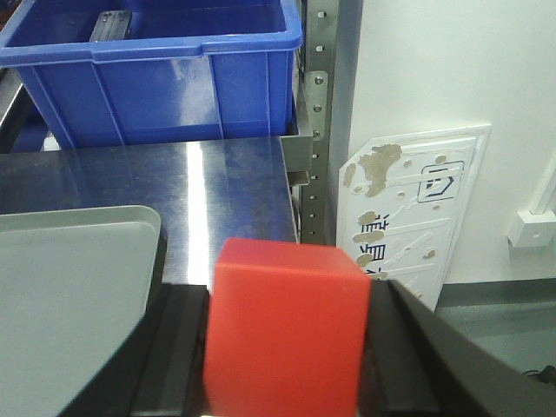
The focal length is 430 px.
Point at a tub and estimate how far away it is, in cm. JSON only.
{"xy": [157, 79], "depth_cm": 51.4}
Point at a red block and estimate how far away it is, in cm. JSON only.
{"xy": [287, 339], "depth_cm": 8.8}
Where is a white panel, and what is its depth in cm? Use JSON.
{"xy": [409, 208], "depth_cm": 98.3}
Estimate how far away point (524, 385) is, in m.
0.067
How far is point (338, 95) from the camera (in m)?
0.833
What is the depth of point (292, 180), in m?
0.674
